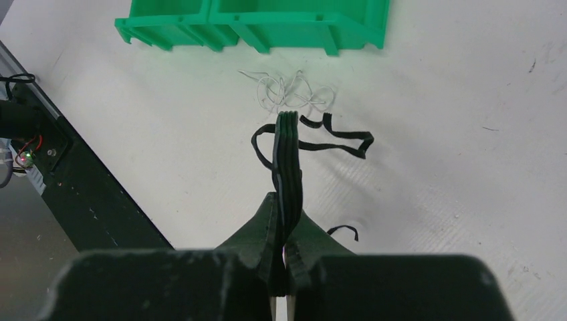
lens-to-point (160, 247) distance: 40.0 cm.
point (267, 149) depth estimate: 35.7 cm.
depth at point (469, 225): 27.7 cm.
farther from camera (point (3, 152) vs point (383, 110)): Point (3, 152).
